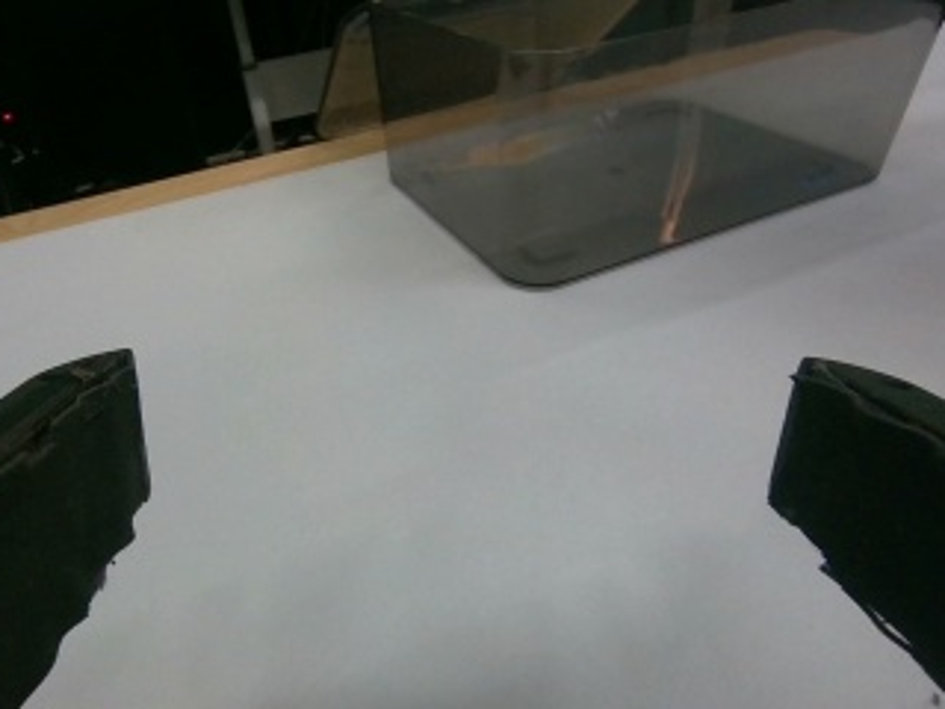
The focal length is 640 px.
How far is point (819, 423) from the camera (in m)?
0.073
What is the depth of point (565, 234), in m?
0.267
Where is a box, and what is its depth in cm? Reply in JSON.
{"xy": [589, 149], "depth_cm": 24.7}
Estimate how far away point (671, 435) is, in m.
0.210
